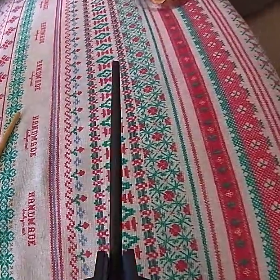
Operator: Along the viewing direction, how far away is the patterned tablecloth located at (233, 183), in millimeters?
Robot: 165 millimeters
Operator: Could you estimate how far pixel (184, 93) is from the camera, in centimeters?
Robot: 20.8 centimeters
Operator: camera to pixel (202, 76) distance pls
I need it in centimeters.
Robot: 21.3 centimeters
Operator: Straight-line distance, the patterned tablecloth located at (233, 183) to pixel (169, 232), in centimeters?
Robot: 5.1 centimeters
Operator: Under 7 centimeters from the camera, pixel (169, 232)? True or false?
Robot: False
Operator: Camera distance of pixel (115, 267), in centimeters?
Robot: 10.5 centimeters
